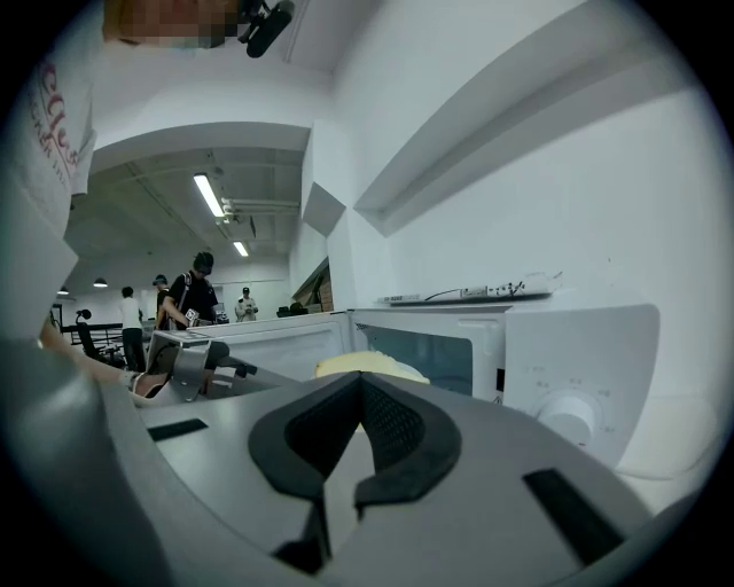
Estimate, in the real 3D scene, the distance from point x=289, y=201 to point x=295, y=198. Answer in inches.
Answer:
It comes to 5.2 inches.
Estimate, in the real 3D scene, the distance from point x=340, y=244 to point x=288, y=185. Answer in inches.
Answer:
It comes to 106.0 inches.
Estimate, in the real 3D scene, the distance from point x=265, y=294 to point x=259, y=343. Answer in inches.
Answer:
It comes to 192.1 inches.
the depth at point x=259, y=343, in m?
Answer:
Depth: 0.318 metres.
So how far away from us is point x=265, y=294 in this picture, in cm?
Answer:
About 445.2 centimetres from the camera.
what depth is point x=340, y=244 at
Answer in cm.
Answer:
The camera is 91.8 centimetres from point x=340, y=244.
